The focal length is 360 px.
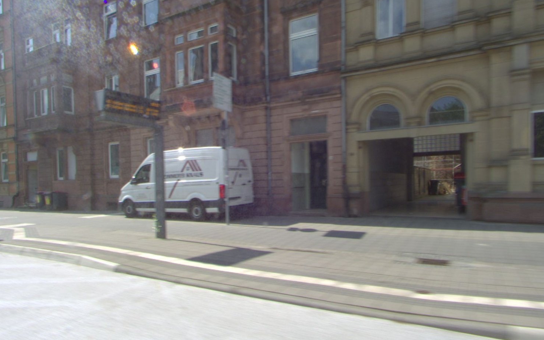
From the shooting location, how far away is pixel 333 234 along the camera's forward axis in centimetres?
923

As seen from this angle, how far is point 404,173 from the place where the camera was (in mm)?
21764

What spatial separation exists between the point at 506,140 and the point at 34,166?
26.1 m

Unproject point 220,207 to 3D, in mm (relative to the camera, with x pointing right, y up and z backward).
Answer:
(-1729, -1216, -12041)

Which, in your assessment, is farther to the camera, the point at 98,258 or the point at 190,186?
the point at 190,186

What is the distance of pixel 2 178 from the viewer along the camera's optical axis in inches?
971

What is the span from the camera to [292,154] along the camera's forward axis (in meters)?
14.2

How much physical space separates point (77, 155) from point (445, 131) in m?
18.5

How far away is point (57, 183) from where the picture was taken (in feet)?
68.7

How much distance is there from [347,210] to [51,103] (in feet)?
55.7

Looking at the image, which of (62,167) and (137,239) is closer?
(137,239)

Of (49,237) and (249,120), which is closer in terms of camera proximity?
(49,237)

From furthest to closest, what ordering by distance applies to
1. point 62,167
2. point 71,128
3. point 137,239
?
1. point 62,167
2. point 71,128
3. point 137,239

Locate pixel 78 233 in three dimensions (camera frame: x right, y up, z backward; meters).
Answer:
(-5.32, -1.68, -9.63)

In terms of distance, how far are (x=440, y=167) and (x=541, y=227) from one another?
33210 millimetres

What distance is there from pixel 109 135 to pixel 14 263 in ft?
44.3

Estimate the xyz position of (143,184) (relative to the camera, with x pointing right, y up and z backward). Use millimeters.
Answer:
(-5004, -526, -13893)

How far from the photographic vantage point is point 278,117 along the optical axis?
14.1 meters

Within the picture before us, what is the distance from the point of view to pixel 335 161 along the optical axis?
13.0 meters

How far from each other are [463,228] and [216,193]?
7364 millimetres

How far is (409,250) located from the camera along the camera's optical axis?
7408mm

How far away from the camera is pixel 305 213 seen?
13.4m

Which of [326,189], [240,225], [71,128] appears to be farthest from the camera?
[71,128]
